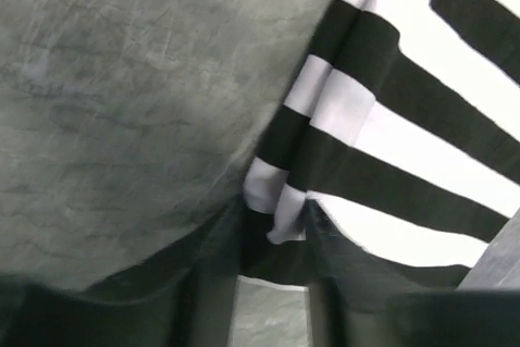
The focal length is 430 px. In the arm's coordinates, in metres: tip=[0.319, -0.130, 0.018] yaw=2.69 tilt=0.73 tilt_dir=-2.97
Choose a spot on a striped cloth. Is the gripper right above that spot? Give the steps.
Striped cloth: pixel (474, 36)
Spot straight below the gripper: (270, 206)
Offset right in the picture ≈ 0.094 m
Offset up in the picture ≈ 0.049 m
Picture right, in the arm's axes = (cos(yaw), sin(yaw)) = (cos(2.69), sin(2.69)) = (-0.900, 0.436)
Picture up, in the arm's axes = (-sin(yaw), cos(yaw)) = (-0.436, -0.900)
Move = offset right * picture right + offset up * picture up = 0.094 * (-0.900, 0.436) + 0.049 * (-0.436, -0.900) = (-0.106, -0.003) m
New position = tip + move = (0.319, -0.130) + (-0.106, -0.003) = (0.213, -0.133) m
Distance to move = sqrt((-0.106)^2 + (-0.003)^2) = 0.106 m
Lined up (within 0.02 m)? 0.106 >= 0.02, so no
